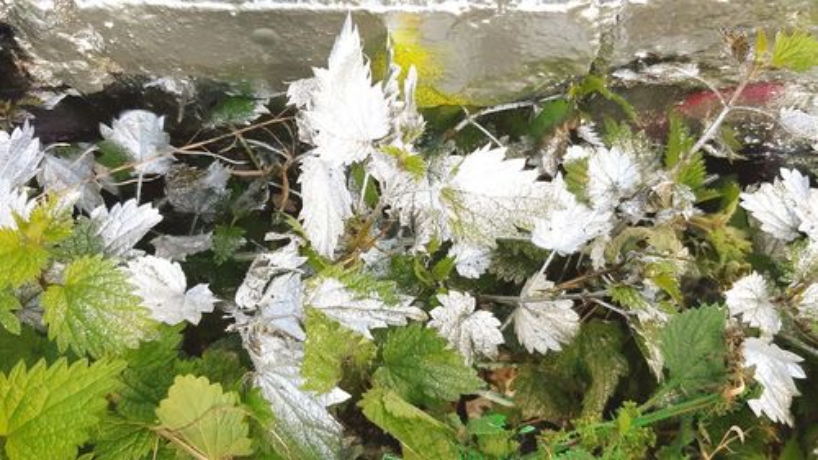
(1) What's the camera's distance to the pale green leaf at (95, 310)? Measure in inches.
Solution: The camera is 24.8 in from the pale green leaf at (95, 310).
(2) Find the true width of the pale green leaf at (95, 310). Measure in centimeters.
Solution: Best guess: 4.4 cm.
